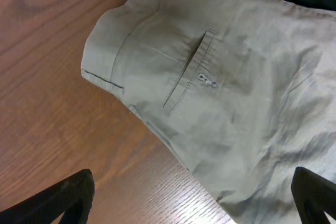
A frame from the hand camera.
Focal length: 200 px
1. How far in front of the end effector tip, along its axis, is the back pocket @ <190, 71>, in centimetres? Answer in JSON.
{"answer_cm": 14}
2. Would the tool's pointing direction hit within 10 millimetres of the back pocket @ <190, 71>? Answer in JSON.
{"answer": false}
